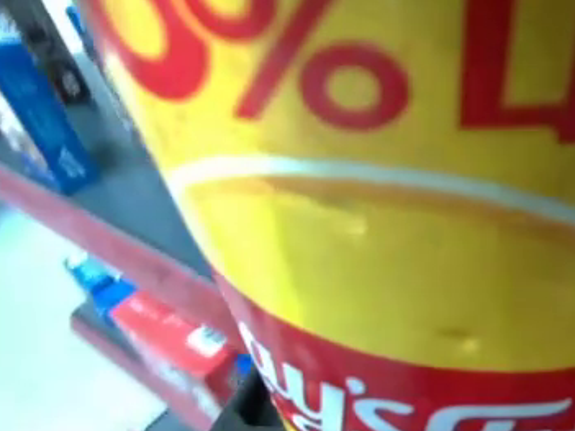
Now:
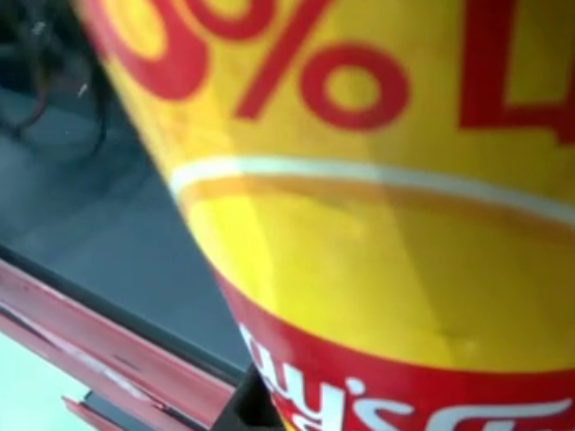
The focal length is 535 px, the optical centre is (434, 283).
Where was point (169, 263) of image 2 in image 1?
hidden
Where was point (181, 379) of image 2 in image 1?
hidden
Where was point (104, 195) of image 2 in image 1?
hidden
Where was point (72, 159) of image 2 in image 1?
hidden
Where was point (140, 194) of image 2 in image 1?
hidden
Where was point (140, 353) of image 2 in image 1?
hidden
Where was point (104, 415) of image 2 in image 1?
out of view
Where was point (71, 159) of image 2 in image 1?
hidden
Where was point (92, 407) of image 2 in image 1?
out of view
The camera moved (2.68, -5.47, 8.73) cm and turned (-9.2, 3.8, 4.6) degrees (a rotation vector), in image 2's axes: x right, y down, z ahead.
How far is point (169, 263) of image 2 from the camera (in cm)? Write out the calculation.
Same point in image 1: hidden, so can't triangulate
Depth ~ 38.0 cm
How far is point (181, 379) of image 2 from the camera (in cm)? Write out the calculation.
Same point in image 1: hidden, so can't triangulate
Depth ~ 33.3 cm
